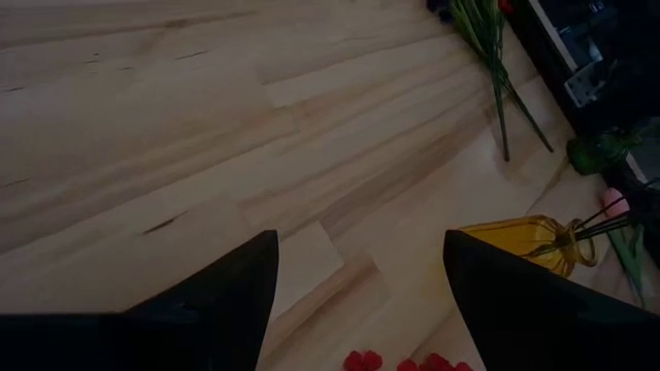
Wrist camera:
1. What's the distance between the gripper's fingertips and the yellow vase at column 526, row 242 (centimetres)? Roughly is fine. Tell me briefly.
Looks like 22 centimeters.
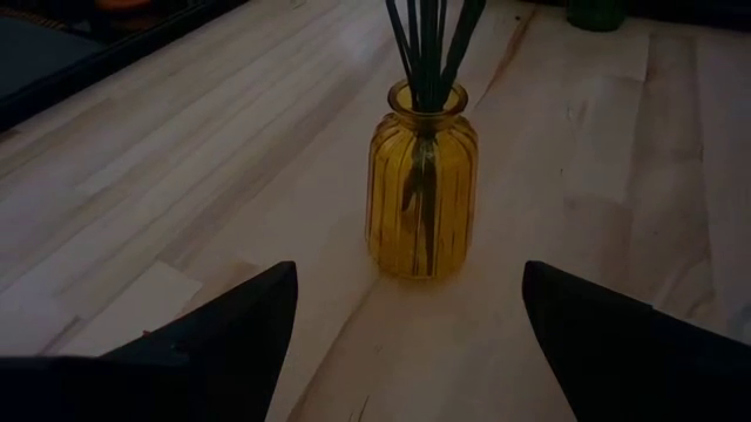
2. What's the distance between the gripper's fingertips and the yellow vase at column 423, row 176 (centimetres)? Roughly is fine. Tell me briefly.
Looks like 9 centimeters.
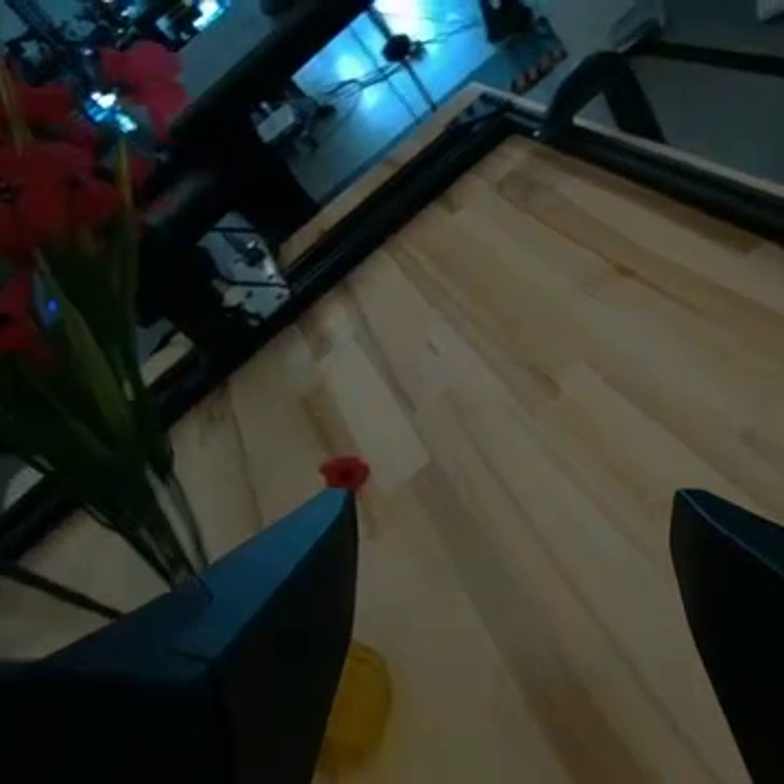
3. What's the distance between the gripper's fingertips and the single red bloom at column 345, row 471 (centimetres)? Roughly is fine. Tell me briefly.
Looks like 42 centimeters.
